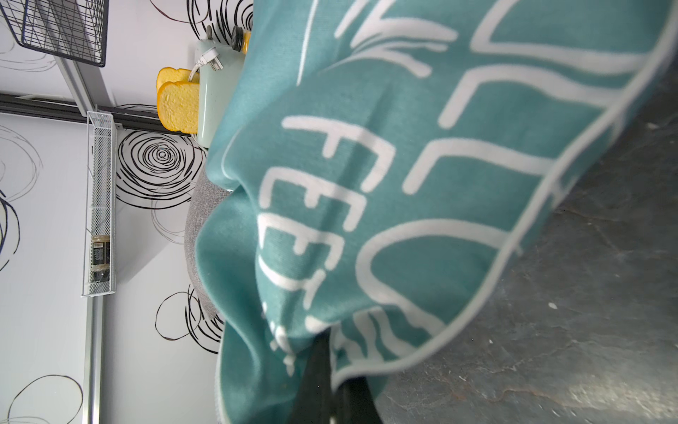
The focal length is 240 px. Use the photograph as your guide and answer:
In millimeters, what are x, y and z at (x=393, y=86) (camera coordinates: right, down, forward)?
(17, -32, 66)

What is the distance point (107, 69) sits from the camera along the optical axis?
60.6 centimetres

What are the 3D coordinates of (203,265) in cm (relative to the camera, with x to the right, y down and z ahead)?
(-5.5, 2.1, 10.1)

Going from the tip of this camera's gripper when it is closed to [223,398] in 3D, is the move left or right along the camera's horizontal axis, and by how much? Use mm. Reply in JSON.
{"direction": "left", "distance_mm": 42}

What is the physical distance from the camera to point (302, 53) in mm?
109

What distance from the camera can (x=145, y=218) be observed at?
71.1cm

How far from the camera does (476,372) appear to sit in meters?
0.21

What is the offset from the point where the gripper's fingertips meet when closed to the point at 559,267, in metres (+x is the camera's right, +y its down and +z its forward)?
(0.161, -0.014, 0.074)

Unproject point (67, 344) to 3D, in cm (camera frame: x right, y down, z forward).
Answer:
(-63.5, 29.6, 56.6)

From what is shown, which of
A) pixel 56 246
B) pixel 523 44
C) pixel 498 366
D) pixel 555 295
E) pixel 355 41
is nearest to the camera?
pixel 523 44

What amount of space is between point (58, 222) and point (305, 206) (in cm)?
87.8

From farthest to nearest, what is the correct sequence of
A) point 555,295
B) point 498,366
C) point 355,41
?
point 498,366
point 555,295
point 355,41

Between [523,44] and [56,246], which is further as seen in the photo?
[56,246]

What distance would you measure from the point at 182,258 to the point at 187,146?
36.0cm

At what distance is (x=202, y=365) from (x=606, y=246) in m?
0.88

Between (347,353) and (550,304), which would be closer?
(347,353)

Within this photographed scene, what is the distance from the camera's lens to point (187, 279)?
0.73 m

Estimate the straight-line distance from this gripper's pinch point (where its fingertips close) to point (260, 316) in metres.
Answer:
0.03

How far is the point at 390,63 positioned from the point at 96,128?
914 millimetres

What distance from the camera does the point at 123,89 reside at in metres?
0.68

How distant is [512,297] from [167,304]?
2.684 ft

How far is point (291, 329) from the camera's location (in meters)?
0.09

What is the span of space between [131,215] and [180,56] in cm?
43.9

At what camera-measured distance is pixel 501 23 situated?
0.214 ft

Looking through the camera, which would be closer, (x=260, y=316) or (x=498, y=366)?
(x=260, y=316)

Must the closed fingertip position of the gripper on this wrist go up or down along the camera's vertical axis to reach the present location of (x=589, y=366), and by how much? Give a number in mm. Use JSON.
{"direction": "down", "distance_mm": 45}

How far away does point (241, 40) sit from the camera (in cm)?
50.0
